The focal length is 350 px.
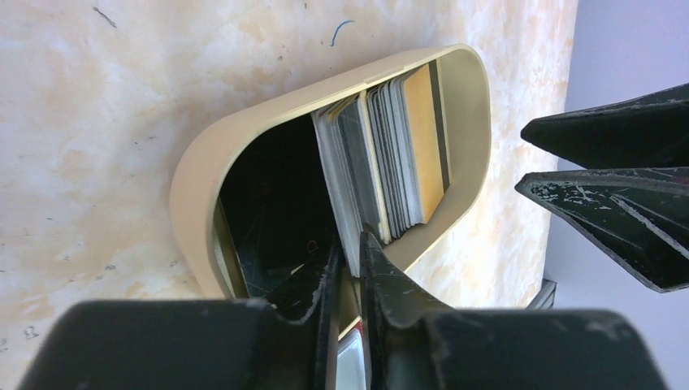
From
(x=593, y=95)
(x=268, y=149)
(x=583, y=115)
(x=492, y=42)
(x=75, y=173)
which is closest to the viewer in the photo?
(x=75, y=173)

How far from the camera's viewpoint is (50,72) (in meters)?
0.10

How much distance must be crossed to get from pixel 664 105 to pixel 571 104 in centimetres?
38.7

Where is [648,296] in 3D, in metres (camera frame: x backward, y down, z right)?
(-0.530, 0.154, 0.456)

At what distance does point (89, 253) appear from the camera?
0.12 m

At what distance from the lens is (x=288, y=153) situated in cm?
15.0

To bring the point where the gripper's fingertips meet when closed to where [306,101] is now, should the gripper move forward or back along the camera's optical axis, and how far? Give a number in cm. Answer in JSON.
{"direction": "back", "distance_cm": 2.4}

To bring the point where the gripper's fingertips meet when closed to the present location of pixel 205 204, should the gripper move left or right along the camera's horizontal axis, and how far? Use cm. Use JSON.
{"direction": "left", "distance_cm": 4.3}

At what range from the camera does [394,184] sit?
177 millimetres

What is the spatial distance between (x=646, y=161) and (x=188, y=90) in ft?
0.69

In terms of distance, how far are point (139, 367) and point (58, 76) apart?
11.7 cm

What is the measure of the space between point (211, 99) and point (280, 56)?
0.04m

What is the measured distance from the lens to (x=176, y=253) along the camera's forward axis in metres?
0.14

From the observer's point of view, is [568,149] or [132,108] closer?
[132,108]

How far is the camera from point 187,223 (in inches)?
4.55

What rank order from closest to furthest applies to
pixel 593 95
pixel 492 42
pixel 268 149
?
pixel 268 149 < pixel 492 42 < pixel 593 95

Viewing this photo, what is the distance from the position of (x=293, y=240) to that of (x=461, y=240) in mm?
214

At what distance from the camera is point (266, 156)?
14.6 centimetres

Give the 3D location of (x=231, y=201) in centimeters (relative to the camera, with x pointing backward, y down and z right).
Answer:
(-14.2, 0.3, -4.8)

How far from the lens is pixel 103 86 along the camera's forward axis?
0.12m

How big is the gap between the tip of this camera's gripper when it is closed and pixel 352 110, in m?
0.06

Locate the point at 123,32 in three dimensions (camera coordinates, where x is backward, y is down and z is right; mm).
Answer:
(-116, -54, -76)

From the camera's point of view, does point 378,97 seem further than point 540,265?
No

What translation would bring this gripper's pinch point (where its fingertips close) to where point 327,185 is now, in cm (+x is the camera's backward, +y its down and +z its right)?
(-0.6, -2.3, -1.0)

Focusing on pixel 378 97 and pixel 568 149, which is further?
pixel 568 149

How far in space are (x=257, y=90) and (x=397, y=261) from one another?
10.7cm

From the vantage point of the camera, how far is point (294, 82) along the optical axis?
167mm
